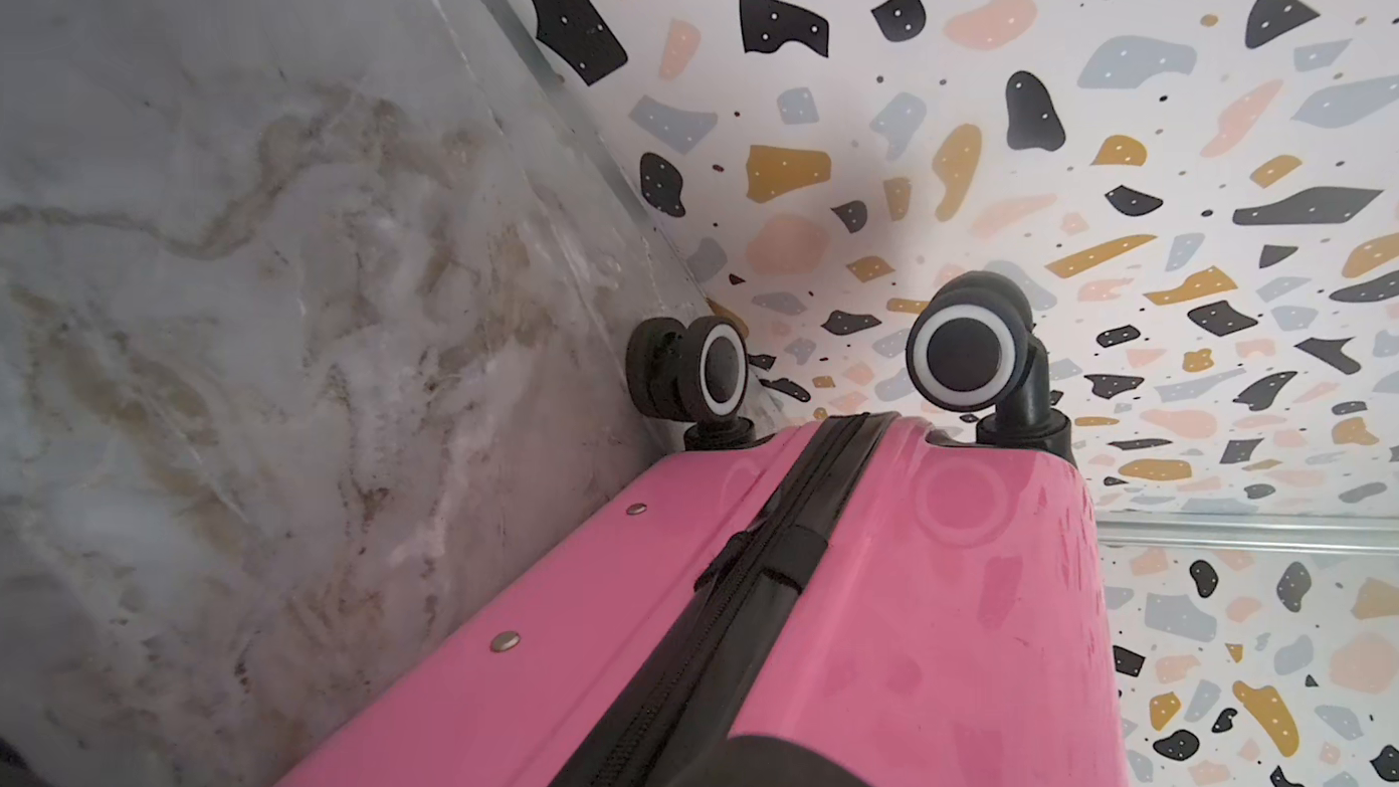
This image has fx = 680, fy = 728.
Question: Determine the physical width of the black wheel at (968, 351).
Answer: 1.9 inches

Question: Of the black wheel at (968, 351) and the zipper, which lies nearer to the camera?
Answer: The zipper.

